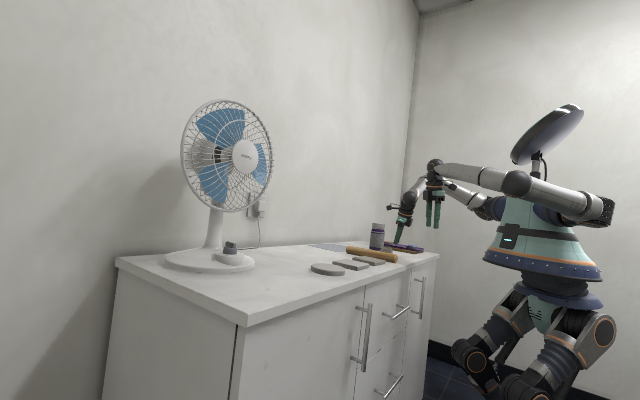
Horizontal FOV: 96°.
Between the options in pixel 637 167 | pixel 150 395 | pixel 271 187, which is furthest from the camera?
pixel 637 167

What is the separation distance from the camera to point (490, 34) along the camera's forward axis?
2.047 meters

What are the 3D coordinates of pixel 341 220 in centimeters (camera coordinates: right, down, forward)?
(11.5, 11.0, 156.1)

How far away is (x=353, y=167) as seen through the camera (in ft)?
5.338

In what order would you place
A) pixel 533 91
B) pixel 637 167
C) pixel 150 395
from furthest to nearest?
pixel 533 91 → pixel 637 167 → pixel 150 395

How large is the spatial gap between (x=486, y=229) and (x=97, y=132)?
210.7 centimetres

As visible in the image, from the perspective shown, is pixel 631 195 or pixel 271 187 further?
pixel 631 195

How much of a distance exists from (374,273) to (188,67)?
76.9 centimetres

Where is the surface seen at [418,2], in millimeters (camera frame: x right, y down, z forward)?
(747, -1498, 2211)

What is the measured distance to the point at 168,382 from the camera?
21.12 inches

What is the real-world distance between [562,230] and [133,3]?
150.0cm

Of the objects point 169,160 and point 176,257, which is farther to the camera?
point 169,160

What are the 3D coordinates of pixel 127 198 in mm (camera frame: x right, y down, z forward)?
(-462, -4, 700)

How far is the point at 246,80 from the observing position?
967 millimetres

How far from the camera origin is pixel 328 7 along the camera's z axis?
4.321 feet

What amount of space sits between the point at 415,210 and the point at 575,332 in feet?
4.082

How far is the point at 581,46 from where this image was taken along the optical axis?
69.42 inches

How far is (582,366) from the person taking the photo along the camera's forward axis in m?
1.014

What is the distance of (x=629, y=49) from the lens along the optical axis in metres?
1.644

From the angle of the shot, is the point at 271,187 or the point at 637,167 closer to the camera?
the point at 271,187

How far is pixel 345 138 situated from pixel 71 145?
3.771 ft

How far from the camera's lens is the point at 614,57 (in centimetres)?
167.7

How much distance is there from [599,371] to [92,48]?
257.6 centimetres
